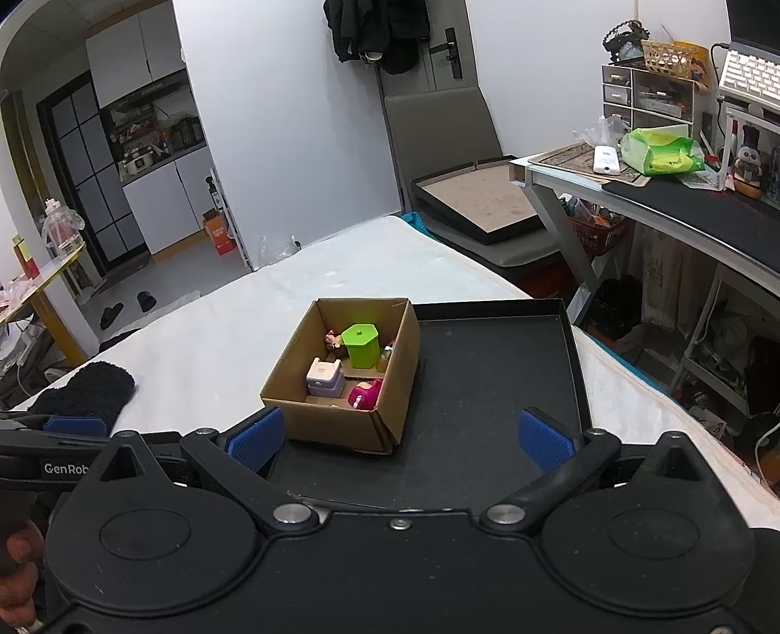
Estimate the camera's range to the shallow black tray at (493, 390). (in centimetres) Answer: 47.1 centimetres.
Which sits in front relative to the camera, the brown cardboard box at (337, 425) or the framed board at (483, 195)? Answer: The brown cardboard box.
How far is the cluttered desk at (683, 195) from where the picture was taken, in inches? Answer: 14.5 inches.
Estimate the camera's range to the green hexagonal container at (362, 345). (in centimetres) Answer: 50.2 centimetres.
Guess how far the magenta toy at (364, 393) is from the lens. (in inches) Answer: 17.3 inches.
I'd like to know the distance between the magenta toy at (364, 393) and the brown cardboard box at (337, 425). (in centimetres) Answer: 6.3 centimetres.
